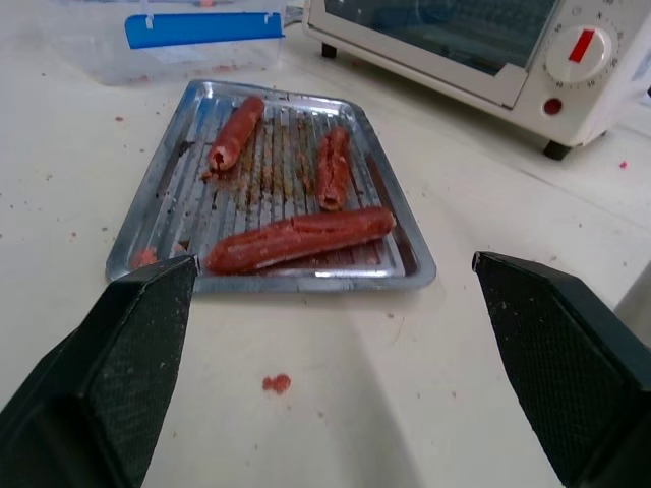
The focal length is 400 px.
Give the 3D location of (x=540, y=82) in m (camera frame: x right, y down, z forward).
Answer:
(0.177, -0.128, 0.317)

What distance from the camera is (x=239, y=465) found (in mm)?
122

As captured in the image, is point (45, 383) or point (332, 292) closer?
point (45, 383)

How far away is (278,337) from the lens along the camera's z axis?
0.539 feet

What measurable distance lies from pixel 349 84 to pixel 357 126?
0.124 metres

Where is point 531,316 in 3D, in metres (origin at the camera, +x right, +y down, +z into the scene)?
(0.041, 0.014, 0.077)

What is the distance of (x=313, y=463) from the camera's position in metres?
0.127

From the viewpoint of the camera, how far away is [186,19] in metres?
0.313

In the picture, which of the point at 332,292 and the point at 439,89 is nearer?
the point at 332,292

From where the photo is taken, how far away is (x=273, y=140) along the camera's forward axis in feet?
0.913

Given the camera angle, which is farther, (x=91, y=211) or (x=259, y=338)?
(x=91, y=211)

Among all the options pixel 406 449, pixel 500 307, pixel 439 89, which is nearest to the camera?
pixel 500 307

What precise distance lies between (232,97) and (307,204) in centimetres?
14.9

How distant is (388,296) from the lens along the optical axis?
0.626 ft

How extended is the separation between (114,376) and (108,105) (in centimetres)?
30.7

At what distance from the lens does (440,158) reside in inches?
12.63

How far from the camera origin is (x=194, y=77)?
35.8cm

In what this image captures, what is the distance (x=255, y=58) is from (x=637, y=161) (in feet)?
1.280

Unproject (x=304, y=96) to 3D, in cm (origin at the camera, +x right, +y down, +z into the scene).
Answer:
(-1.3, -12.2, 33.4)

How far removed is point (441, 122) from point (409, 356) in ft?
0.915

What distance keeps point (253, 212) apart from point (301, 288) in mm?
64

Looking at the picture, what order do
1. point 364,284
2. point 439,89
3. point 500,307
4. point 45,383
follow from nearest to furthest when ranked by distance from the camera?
1. point 45,383
2. point 500,307
3. point 364,284
4. point 439,89

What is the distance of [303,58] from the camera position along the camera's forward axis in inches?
18.49
